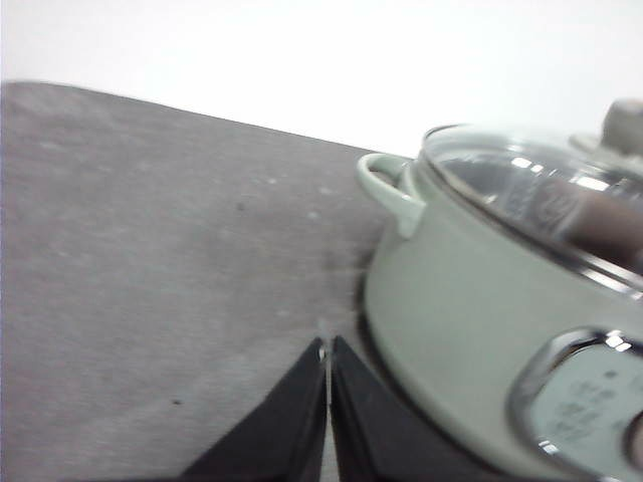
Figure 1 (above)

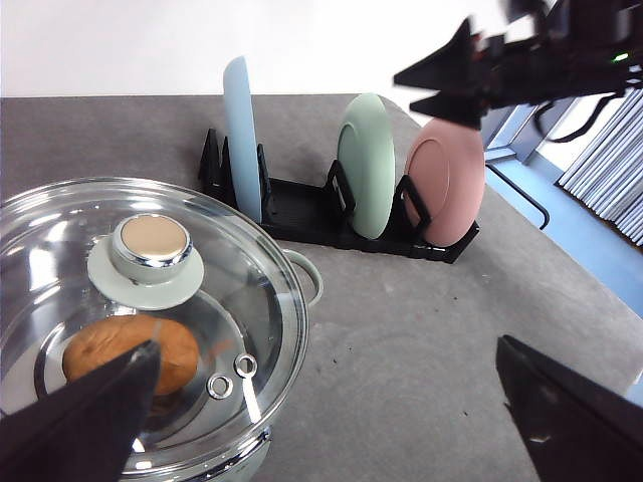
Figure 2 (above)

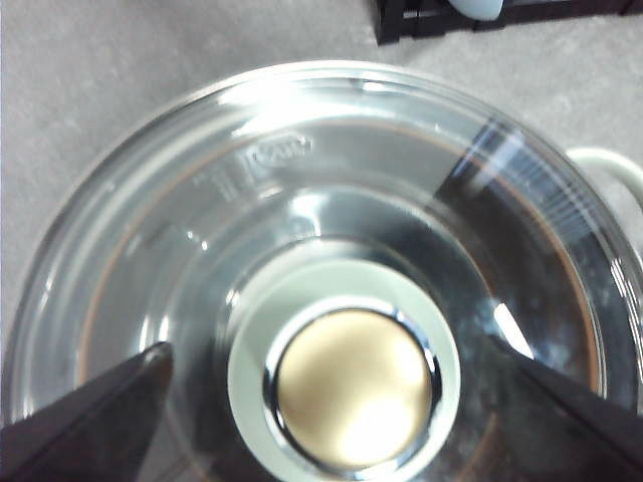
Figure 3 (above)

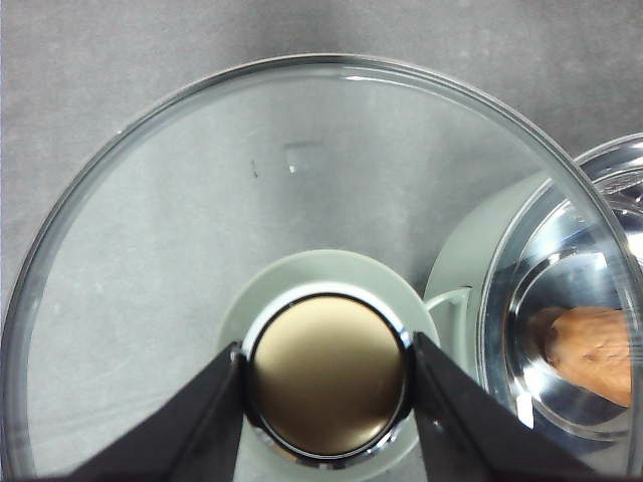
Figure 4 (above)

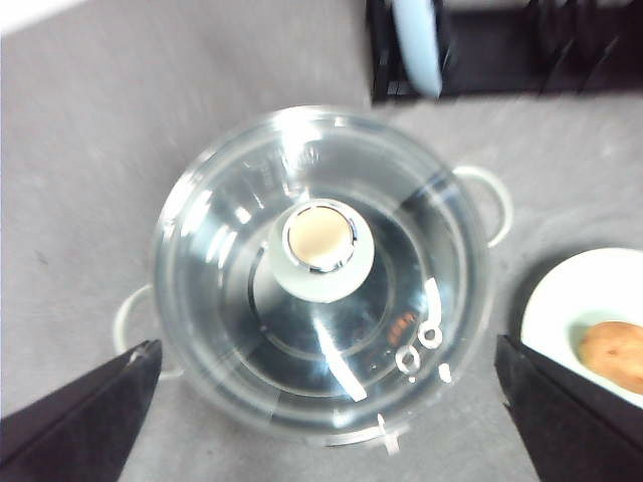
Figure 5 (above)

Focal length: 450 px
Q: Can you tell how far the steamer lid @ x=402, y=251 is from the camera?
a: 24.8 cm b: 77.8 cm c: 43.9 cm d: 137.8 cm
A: c
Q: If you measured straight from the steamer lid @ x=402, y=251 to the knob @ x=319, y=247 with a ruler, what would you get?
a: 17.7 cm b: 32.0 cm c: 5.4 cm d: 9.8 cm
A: a
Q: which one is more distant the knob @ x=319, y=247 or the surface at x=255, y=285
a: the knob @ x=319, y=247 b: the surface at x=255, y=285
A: b
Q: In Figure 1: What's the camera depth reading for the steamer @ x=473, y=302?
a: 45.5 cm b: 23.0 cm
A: b
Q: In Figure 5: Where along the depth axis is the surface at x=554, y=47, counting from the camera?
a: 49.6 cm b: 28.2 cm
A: a
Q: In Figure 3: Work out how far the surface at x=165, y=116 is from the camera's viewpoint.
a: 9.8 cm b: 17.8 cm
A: b
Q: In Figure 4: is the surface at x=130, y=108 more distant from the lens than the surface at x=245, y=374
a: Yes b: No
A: a
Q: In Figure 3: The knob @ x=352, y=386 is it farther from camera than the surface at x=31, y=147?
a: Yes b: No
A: b
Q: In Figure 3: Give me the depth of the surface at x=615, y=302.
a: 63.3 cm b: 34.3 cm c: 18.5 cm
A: c
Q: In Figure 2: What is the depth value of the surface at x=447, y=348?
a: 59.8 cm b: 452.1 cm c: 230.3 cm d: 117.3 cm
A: a
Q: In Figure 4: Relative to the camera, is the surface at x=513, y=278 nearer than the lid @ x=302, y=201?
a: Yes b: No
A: a
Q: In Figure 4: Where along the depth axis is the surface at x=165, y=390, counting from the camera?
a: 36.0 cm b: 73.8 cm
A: a
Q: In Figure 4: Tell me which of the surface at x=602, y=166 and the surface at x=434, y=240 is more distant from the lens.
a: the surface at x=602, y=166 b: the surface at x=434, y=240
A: b
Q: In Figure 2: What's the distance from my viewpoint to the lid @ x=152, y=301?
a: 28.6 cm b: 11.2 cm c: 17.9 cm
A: a
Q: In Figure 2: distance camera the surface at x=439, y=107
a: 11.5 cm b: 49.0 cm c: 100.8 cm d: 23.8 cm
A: b
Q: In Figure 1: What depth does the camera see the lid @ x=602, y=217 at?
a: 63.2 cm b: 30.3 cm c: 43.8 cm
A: b
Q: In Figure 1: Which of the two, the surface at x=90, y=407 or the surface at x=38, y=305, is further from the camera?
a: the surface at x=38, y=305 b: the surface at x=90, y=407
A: a
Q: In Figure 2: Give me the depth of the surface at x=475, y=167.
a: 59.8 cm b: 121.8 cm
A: a
